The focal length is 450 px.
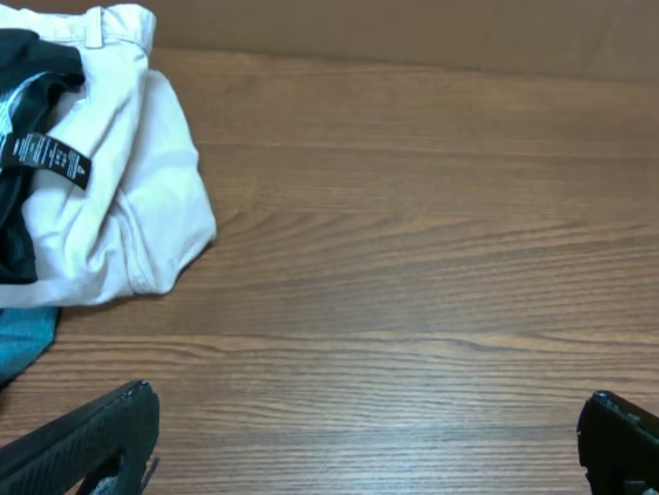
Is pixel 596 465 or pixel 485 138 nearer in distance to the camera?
pixel 596 465

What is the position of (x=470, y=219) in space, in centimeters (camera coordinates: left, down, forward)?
(-13.7, -2.7, 42.1)

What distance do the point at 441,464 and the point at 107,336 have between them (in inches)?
10.08

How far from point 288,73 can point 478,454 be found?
0.456 metres

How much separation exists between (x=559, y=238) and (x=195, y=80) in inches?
17.05

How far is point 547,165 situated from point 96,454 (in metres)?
0.497

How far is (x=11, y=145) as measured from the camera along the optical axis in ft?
0.997

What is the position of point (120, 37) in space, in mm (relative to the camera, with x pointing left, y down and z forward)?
(176, -178, 394)

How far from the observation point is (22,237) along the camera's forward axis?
295mm

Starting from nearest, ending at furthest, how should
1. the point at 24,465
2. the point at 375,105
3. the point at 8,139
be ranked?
the point at 24,465 → the point at 8,139 → the point at 375,105

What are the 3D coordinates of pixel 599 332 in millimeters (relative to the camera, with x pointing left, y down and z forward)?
(-228, 71, 355)

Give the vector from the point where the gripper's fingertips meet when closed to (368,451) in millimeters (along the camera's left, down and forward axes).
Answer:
(-19, 104, 205)

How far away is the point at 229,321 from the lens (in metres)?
0.353

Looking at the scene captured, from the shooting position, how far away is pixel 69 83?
0.346m

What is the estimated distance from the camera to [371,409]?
0.316 metres

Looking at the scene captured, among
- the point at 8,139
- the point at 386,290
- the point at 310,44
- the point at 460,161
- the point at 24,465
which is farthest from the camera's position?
the point at 310,44

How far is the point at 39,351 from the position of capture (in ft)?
1.071

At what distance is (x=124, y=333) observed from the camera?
1.131ft

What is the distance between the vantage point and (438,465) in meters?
0.294

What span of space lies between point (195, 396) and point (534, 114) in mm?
479

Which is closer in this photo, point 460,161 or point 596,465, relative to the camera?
point 596,465

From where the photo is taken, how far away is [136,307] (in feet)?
1.174

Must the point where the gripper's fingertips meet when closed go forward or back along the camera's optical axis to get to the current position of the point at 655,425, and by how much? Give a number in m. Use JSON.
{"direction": "back", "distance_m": 0.026}

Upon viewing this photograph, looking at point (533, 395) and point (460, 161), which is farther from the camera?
point (460, 161)

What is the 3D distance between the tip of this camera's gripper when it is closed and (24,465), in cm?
5.8

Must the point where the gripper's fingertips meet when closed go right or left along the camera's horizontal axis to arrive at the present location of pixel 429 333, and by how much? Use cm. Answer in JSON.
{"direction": "right", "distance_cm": 7.2}

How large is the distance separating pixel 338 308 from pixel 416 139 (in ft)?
0.743
